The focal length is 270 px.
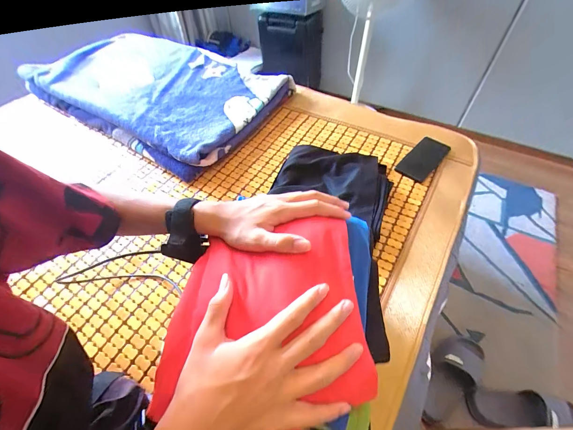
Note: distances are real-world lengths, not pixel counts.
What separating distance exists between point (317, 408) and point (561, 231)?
1.570 metres

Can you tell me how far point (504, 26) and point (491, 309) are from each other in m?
1.349

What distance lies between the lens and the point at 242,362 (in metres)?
0.242

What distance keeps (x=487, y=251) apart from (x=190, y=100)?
129.2 cm

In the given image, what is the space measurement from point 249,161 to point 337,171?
0.247 m

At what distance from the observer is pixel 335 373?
0.261 m

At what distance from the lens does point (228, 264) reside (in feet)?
1.092

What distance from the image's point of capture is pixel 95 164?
37.11 inches

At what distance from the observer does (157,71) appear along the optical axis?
0.985 metres

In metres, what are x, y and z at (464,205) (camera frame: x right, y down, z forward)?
(0.425, -0.023, 0.646)

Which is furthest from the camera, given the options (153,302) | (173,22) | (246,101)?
(173,22)

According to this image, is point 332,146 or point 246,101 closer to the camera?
point 332,146

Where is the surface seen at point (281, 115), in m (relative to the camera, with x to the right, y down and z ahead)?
(-0.016, -0.333, 0.903)

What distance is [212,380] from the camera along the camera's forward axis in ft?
0.771

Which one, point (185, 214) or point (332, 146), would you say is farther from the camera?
point (332, 146)

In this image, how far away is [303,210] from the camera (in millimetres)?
354

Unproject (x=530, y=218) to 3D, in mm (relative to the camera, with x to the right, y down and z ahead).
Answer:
(1147, 14, 1270)

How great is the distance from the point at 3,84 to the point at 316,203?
136.5 centimetres

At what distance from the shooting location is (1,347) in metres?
0.207

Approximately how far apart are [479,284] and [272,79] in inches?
43.86

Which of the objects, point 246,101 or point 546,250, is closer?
point 246,101

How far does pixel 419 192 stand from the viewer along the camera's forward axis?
2.161ft

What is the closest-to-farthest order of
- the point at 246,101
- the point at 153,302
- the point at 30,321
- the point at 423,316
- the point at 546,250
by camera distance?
1. the point at 30,321
2. the point at 423,316
3. the point at 153,302
4. the point at 246,101
5. the point at 546,250
